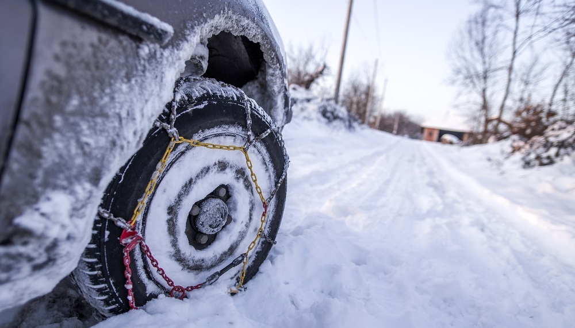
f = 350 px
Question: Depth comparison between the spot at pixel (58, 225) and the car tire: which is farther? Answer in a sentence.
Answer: The car tire sits farther back.

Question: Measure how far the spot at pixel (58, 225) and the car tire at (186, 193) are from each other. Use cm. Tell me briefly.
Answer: Looks like 32.2 cm.

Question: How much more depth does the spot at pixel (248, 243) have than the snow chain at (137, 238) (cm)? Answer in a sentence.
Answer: It's 29.6 cm deeper.

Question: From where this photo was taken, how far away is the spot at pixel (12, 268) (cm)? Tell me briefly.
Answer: Depth: 52.4 cm.

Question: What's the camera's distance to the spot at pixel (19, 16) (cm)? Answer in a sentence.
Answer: I'd say 47.3 cm.

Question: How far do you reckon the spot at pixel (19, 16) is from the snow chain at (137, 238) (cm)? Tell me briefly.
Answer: About 46.1 cm, straight-line.

